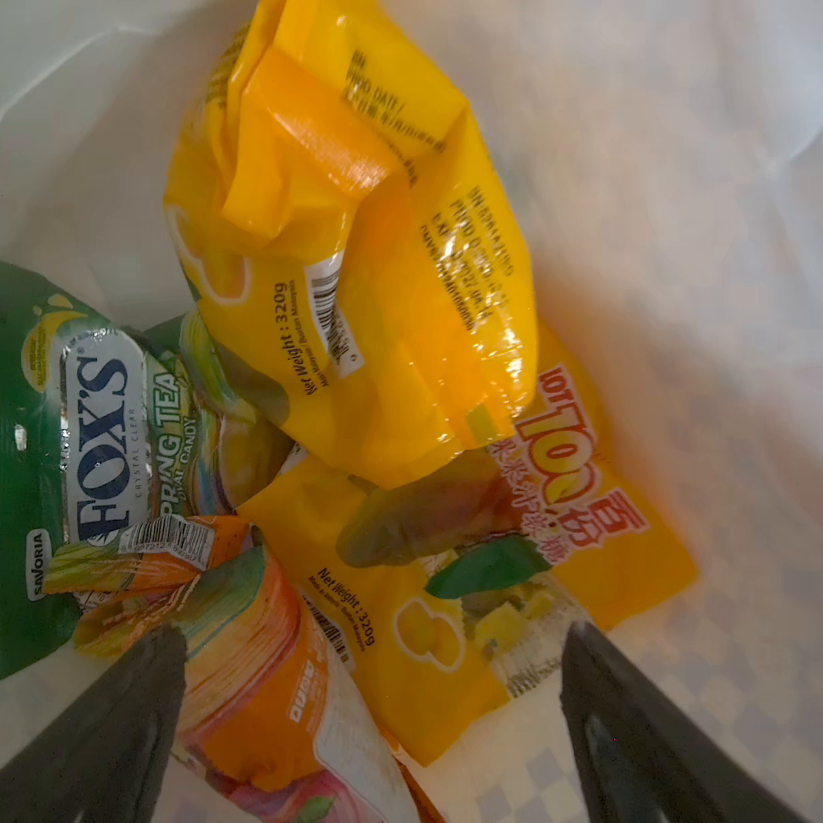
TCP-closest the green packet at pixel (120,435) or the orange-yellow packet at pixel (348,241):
The orange-yellow packet
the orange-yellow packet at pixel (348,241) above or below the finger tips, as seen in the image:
Above
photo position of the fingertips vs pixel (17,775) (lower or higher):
Higher
